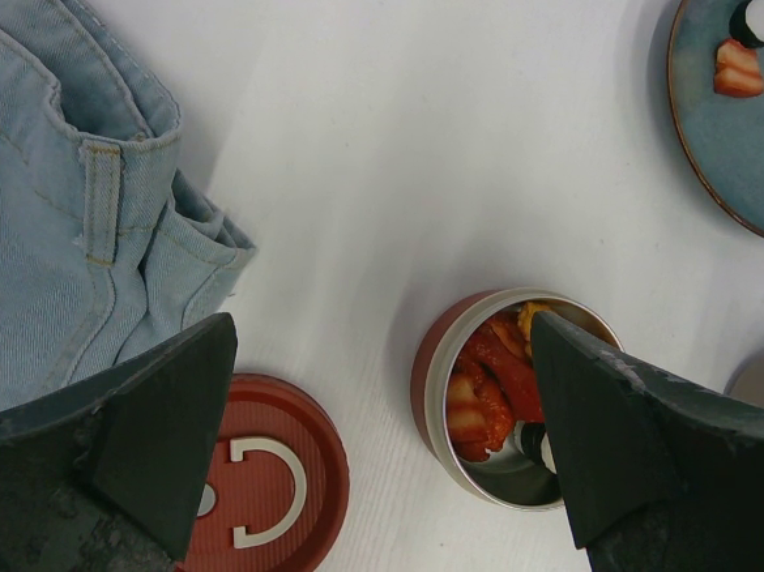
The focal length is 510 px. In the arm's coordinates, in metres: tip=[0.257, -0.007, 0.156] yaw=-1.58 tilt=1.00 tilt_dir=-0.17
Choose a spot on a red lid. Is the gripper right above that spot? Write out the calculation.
Red lid: at (277, 481)
Going straight down, the gripper lands at: (322, 316)
Gap right in the picture ≈ -0.024 m
Gap up in the picture ≈ -0.084 m
Picture right, in the arm's axes = (cos(yaw), sin(yaw)) = (cos(-1.58), sin(-1.58)) = (-0.009, -1.000)
Picture up, in the arm's axes = (-sin(yaw), cos(yaw)) = (1.000, -0.009)
Move = gap right × picture right + gap up × picture up = -0.024 × (-0.009, -1.000) + (-0.084) × (1.000, -0.009) = (-0.084, 0.025) m
Target = tip + move = (0.257, -0.007) + (-0.084, 0.025) = (0.173, 0.018) m
Distance to move = √((-0.084)² + 0.025²) = 0.088 m
Lined up (within 0.02 m)? 0.088 ≥ 0.02, so no
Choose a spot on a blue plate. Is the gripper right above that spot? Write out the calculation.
Blue plate: at (738, 140)
Going straight down, the gripper lands at: (322, 316)
Gap right in the picture ≈ 0.291 m
Gap up in the picture ≈ 0.121 m
Picture right, in the arm's axes = (cos(yaw), sin(yaw)) = (cos(-1.58), sin(-1.58)) = (-0.009, -1.000)
Picture up, in the arm's axes = (-sin(yaw), cos(yaw)) = (1.000, -0.009)
Move = gap right × picture right + gap up × picture up = 0.291 × (-0.009, -1.000) + 0.121 × (1.000, -0.009) = (0.118, -0.292) m
Target = tip + move = (0.257, -0.007) + (0.118, -0.292) = (0.375, -0.299) m
Distance to move = √(0.118² + (-0.292)²) = 0.315 m
Lined up (within 0.02 m)? 0.315 ≥ 0.02, so no
